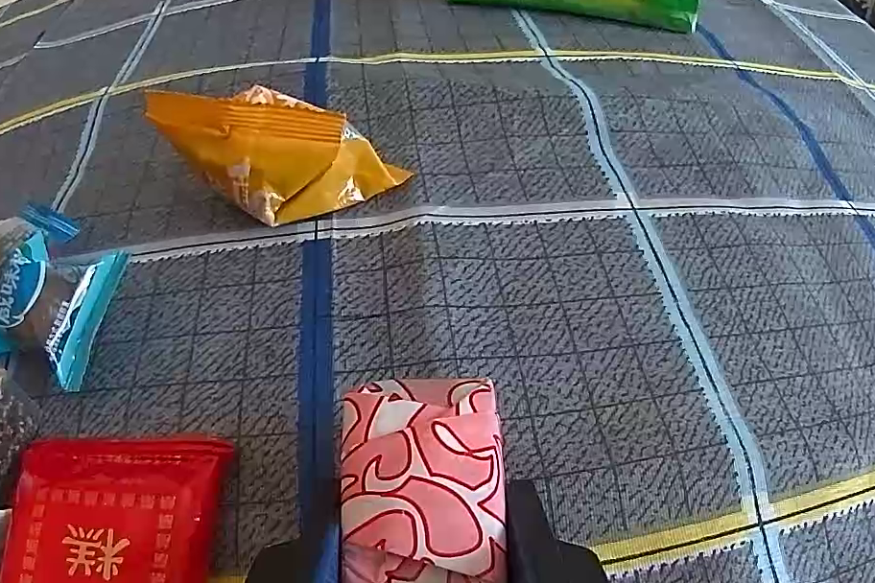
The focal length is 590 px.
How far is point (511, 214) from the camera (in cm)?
18.2
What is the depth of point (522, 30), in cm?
25.9
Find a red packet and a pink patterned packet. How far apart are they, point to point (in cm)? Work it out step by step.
Red packet: at (106, 558), depth ≈ 11.0 cm
Pink patterned packet: at (419, 454), depth ≈ 11.0 cm
Offset in the image plane ≈ 7.3 cm
Depth offset = 11.0 - 11.0 = 0.0 cm
Straight-line distance = sqrt(offset in the image plane^2 + depth offset^2) = sqrt(7.3^2 + 0.0^2) = 7.3 cm
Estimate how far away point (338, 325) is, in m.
0.16
